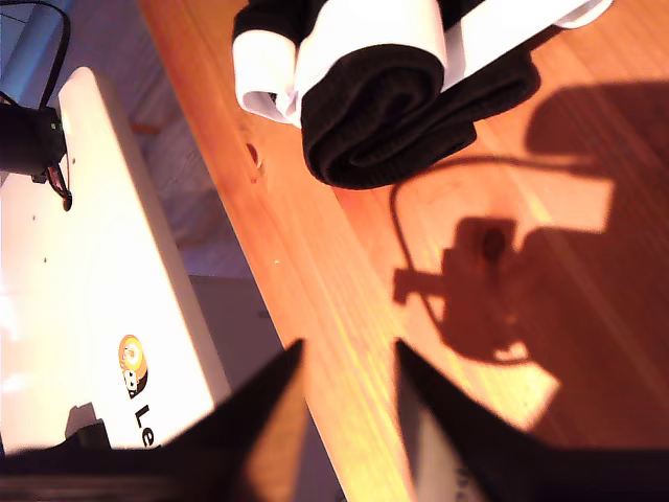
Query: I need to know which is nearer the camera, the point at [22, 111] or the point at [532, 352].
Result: the point at [532, 352]
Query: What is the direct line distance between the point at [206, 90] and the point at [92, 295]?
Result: 20.8 cm
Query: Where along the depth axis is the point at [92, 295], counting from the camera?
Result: 42.3 cm
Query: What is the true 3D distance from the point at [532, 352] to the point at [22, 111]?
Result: 46.6 cm
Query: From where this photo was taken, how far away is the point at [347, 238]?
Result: 29.0 cm
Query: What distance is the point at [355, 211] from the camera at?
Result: 28.7 cm
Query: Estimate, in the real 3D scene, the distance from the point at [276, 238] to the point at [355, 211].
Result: 6.7 cm
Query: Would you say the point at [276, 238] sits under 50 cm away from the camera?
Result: yes
